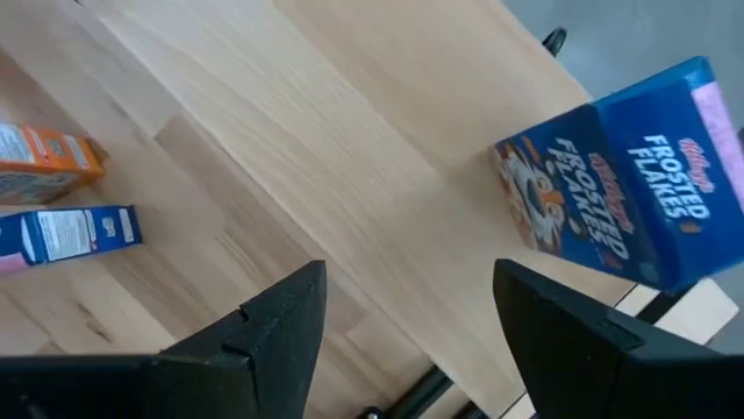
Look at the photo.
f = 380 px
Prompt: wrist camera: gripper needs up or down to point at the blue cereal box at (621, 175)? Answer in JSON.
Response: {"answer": "up"}

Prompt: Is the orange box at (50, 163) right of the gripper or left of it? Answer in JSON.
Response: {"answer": "left"}

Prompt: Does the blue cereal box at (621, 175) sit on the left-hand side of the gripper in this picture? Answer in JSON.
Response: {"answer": false}

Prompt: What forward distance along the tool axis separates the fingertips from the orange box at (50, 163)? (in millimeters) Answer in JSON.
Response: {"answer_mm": 222}

